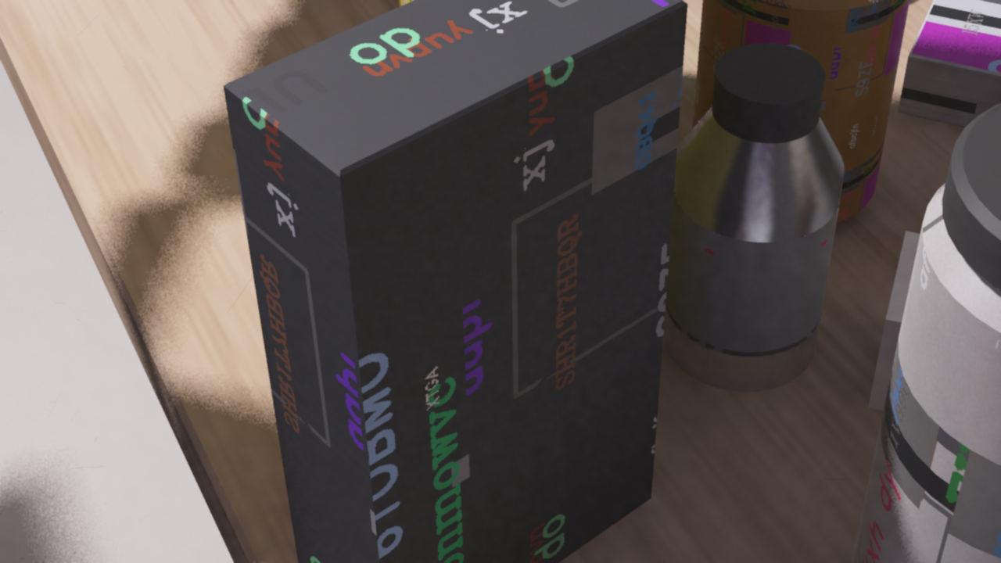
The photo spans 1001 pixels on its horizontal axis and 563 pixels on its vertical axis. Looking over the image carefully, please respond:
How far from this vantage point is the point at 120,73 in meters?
0.62

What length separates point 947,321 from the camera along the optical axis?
0.32 m

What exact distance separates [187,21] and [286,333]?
0.32m

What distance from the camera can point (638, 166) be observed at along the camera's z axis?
36.1cm

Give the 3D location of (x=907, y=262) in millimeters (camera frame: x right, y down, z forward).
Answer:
(121, -6, 470)

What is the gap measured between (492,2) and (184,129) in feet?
0.90

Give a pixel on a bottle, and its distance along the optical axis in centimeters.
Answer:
(753, 224), 43.8 centimeters

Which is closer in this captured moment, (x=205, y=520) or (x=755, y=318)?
(x=755, y=318)

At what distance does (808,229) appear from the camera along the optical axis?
0.44 meters

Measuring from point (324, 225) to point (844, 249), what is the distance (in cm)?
26.6

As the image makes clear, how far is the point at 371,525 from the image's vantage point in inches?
14.42

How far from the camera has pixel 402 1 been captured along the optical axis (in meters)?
0.55

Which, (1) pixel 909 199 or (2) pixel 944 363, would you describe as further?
(1) pixel 909 199

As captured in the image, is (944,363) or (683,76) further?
(683,76)

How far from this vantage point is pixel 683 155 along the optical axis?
0.45 meters

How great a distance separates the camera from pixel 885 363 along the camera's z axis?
46.2cm

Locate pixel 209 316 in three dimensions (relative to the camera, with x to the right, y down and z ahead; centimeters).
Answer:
(-9.4, 1.1, 51.1)

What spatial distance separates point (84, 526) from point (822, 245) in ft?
3.71
